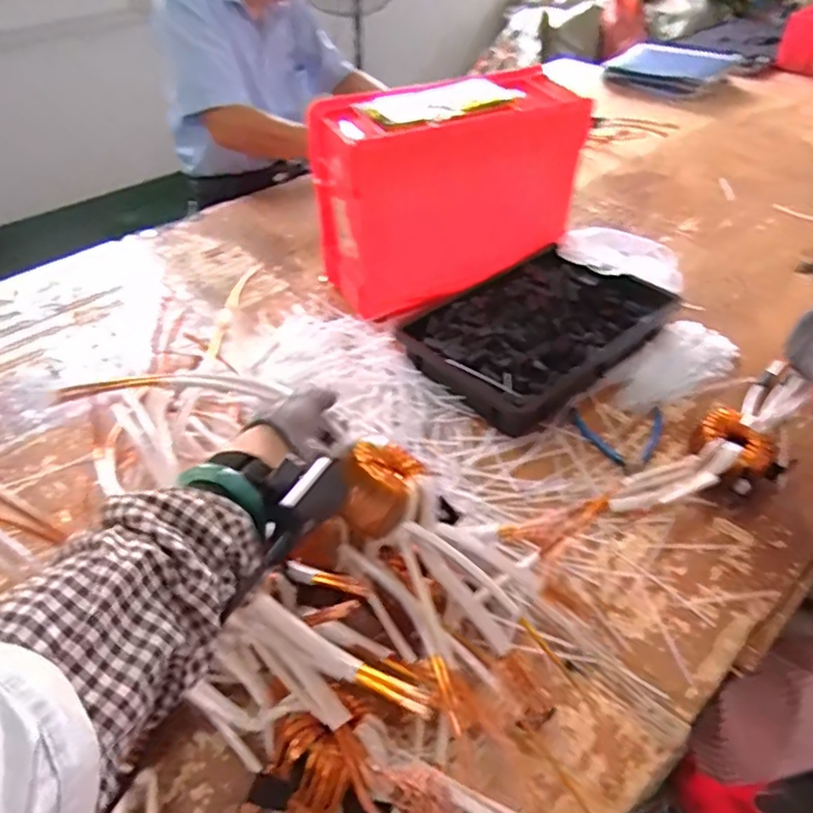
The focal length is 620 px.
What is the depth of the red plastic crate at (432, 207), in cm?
95.4
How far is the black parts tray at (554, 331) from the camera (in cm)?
88.9
